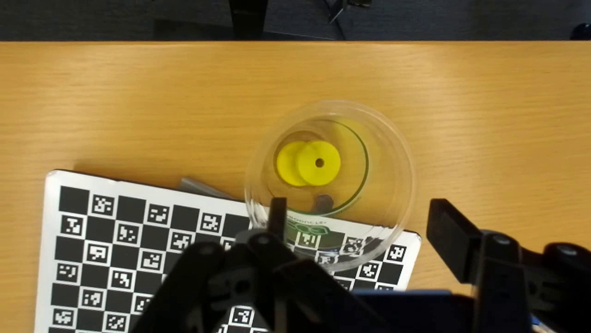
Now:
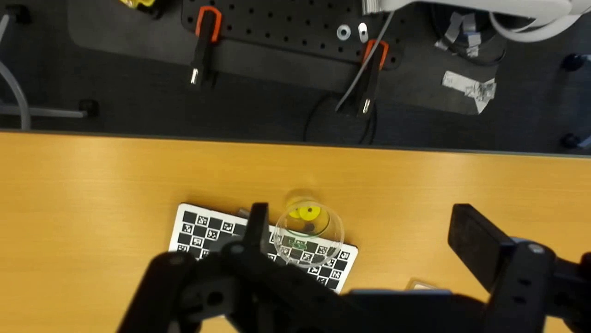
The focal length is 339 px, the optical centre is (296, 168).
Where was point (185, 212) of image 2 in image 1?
[64, 190]
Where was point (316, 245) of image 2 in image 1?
[340, 236]
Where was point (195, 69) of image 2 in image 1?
out of view
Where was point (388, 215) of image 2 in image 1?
[465, 168]
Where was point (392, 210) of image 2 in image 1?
[472, 157]
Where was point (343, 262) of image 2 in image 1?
[396, 268]
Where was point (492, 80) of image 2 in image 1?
out of view
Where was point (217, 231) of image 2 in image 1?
[137, 226]
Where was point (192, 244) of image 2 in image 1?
[87, 259]
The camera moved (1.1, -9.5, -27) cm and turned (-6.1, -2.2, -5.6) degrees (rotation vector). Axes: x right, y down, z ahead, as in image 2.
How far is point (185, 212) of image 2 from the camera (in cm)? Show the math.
Match in image 1: (64, 190)
Lens distortion: small
With the camera's turn undone = (64, 190) rotated by (6.1, 2.2, 5.6) degrees = (83, 132)
Disparity in x = 83 - 185 = -102 px
Pixels from centre = 83 - 296 = -213 px
Depth = (focal length * move right - pixels from centre * move ahead) / disparity = (339 * 1.1 - (-213) * (-27)) / (-102) = (372.9 - 5751) / (-102) = -5378.1 / (-102) = 52.7 cm
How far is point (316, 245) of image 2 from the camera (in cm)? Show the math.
Match in image 1: (340, 236)
Lens distortion: small
With the camera's turn undone = (340, 236) rotated by (6.1, 2.2, 5.6) degrees = (347, 204)
Disparity in y = 204 - 245 = -41 px
Pixels from centre = 204 - 168 = 36 px
Depth = (focal length * move down - pixels from centre * move ahead) / disparity = (339 * (-9.5) - 36 * (-27)) / (-41) = (-3220.5 - (-972)) / (-41) = -2248.5 / (-41) = 54.8 cm
